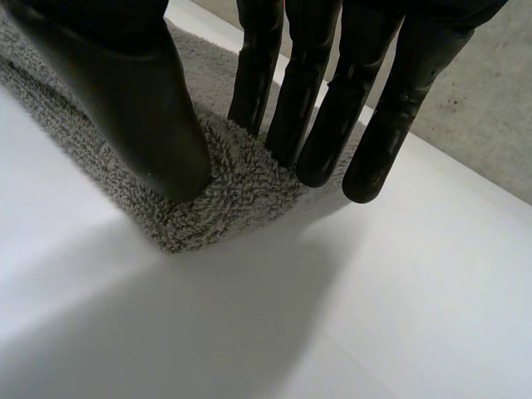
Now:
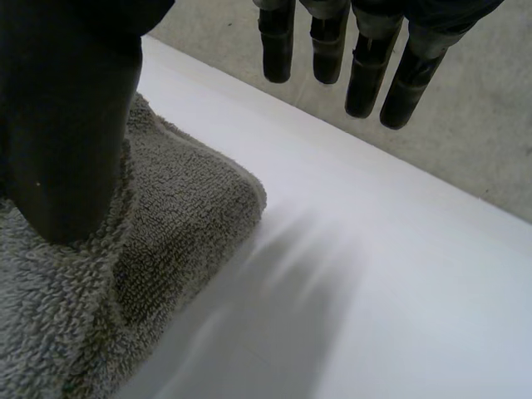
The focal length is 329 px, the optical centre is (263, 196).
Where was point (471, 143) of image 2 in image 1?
[527, 140]
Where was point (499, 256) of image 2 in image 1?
out of view
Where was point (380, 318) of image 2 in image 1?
[454, 306]
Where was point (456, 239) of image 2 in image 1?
[514, 237]
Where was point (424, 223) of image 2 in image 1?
[478, 215]
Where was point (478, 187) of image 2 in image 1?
[527, 190]
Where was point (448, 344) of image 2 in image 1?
out of view
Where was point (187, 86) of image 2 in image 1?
[222, 43]
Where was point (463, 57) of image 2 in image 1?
out of view
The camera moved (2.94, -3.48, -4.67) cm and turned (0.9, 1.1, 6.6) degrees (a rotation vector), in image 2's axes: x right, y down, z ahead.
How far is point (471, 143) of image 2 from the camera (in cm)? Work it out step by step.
Match in image 1: (527, 140)
Lens distortion: small
Corrected for the turn = (527, 140) rotated by (-0.9, -1.1, -6.6) degrees = (508, 117)
Disparity in x = 508 − 471 = 37 px
Pixels from centre = 508 − 263 = 245 px
Depth = (focal length × move right − pixels from centre × move ahead) / disparity = (329 × 2.94 − 245 × (-4.67)) / 37 = (967.26 − (-1144.15)) / 37 = 2111.41 / 37 = 57.1 cm
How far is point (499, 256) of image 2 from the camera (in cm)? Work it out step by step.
Match in image 1: out of view, so can't triangulate
Estimated depth ≈ 39.9 cm
